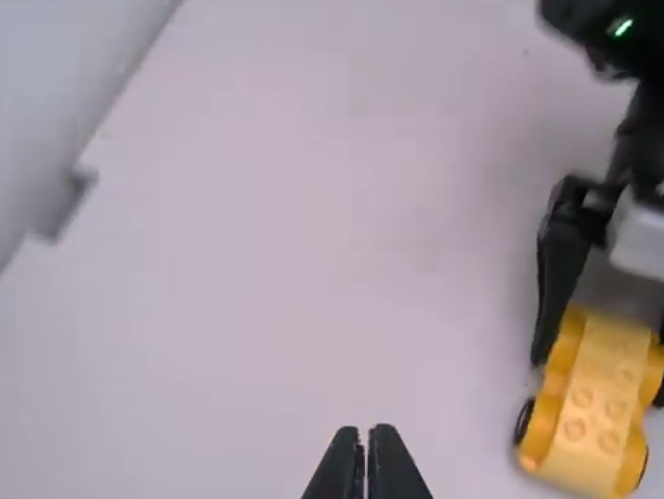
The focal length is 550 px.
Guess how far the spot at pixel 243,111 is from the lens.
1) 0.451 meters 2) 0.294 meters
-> 1
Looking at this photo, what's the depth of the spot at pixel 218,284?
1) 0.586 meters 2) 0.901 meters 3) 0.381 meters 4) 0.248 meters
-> 3
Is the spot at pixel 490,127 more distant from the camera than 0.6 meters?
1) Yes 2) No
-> 2
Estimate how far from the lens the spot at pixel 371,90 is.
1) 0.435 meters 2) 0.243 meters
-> 1
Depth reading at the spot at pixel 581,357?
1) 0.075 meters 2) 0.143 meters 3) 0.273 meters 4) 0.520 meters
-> 3
